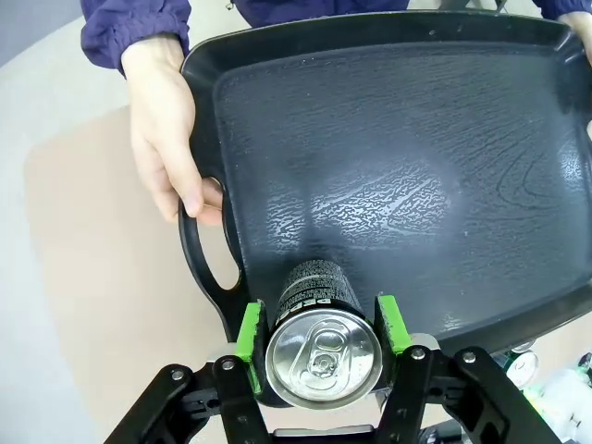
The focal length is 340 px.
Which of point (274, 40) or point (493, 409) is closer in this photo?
point (493, 409)

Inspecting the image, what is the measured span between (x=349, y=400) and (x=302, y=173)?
0.168 meters

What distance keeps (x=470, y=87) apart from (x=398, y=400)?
257 mm

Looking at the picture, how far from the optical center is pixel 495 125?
9.55 inches

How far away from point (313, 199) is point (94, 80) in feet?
4.416

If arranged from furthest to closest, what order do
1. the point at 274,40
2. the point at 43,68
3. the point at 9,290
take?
the point at 43,68, the point at 9,290, the point at 274,40

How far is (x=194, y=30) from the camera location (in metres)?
1.275

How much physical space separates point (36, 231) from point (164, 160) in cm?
43.8

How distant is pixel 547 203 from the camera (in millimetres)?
246

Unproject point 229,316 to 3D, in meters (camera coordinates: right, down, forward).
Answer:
(-0.045, 0.063, 0.225)

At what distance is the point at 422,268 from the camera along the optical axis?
0.254 meters

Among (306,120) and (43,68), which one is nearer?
(306,120)

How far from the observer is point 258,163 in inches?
9.86

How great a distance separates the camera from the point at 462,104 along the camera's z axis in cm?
24.2

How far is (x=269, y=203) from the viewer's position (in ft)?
0.828

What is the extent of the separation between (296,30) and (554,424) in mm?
868

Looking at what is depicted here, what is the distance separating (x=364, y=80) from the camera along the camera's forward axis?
0.243 meters

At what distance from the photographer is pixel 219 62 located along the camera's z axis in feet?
0.768

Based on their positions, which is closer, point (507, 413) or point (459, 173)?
point (507, 413)

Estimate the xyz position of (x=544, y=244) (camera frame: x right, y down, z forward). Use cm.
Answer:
(23.0, 1.7, 24.9)

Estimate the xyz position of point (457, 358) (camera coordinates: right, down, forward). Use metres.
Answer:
(0.055, 0.045, 0.098)

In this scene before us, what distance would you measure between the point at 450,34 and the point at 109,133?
1.497 feet

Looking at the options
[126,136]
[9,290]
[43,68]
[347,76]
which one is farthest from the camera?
[43,68]
